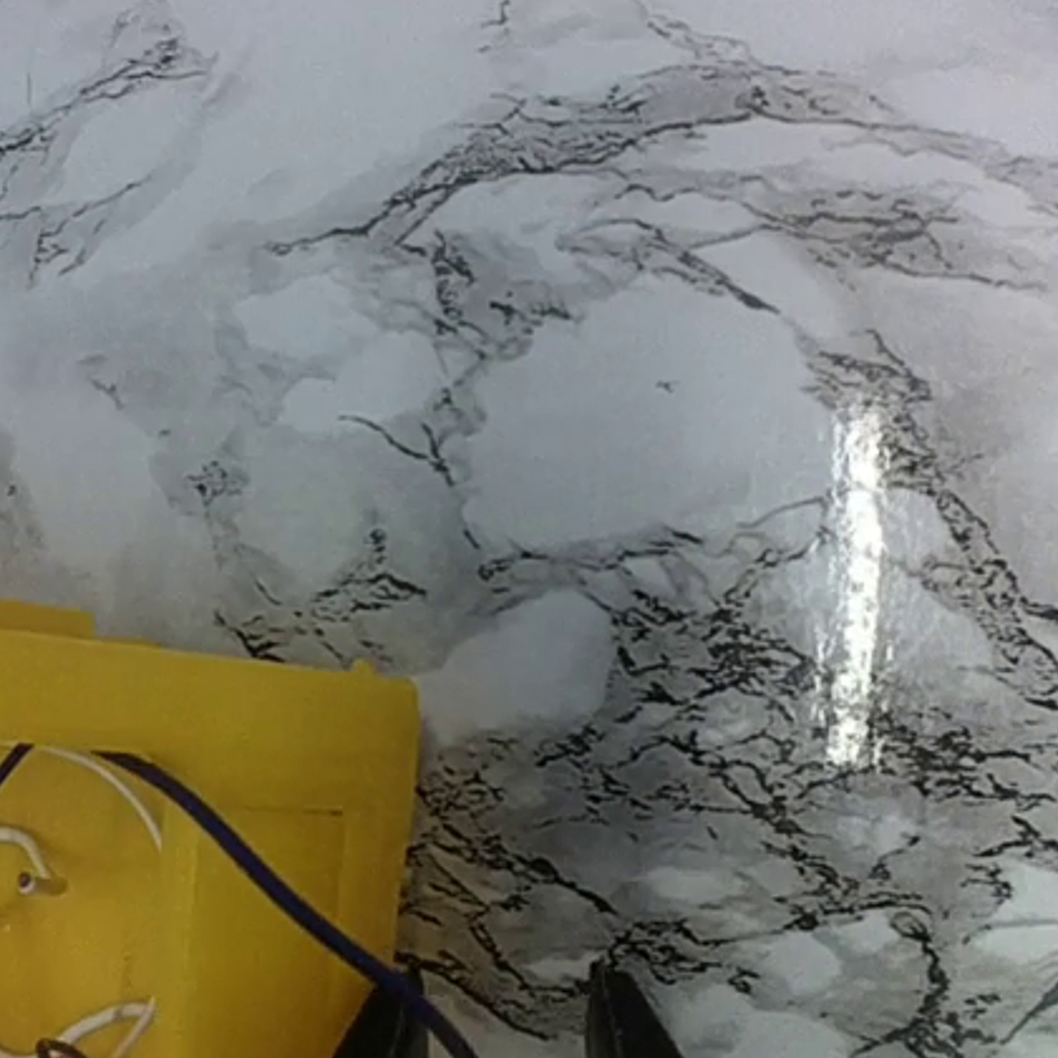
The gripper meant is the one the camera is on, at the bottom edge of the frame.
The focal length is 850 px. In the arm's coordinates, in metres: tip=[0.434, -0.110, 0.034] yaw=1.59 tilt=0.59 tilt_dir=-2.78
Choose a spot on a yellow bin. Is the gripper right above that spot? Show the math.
Yellow bin: pixel (56, 691)
Where the gripper would land: (543, 950)
Offset right in the picture ≈ -0.033 m
Offset up in the picture ≈ 0.040 m
Picture right, in the arm's axes = (cos(yaw), sin(yaw)) = (cos(1.59), sin(1.59)) = (-0.019, 1.000)
Picture up, in the arm's axes = (-sin(yaw), cos(yaw)) = (-1.000, -0.019)
Move = offset right × picture right + offset up × picture up = -0.033 × (-0.019, 1.000) + 0.040 × (-1.000, -0.019) = (-0.039, -0.034) m
New position = tip + move = (0.434, -0.110) + (-0.039, -0.034) = (0.395, -0.144) m
Distance to move = √((-0.039)² + (-0.034)²) = 0.052 m
Lined up (within 0.02 m)? 0.052 ≥ 0.02, so no
